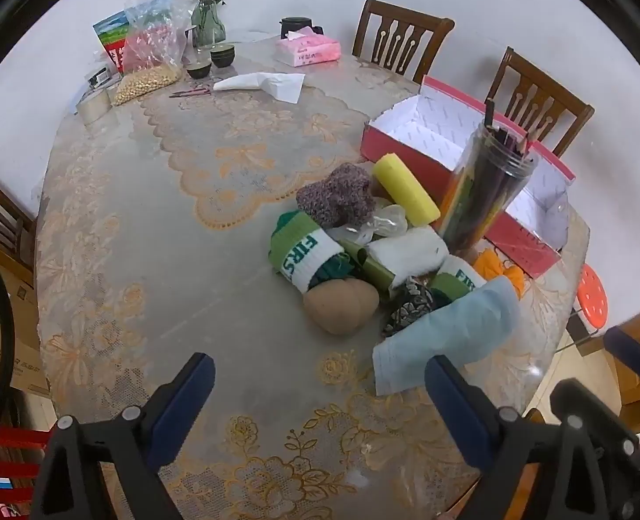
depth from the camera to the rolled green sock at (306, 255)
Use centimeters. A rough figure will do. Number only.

19

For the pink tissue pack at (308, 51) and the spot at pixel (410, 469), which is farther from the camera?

pink tissue pack at (308, 51)

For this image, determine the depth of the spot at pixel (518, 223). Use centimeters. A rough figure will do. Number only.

23

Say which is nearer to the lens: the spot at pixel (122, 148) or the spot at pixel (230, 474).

spot at pixel (230, 474)

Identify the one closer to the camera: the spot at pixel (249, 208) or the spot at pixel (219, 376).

spot at pixel (219, 376)

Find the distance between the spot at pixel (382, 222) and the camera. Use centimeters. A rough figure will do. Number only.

22

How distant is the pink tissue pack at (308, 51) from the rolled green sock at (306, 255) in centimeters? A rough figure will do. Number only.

56

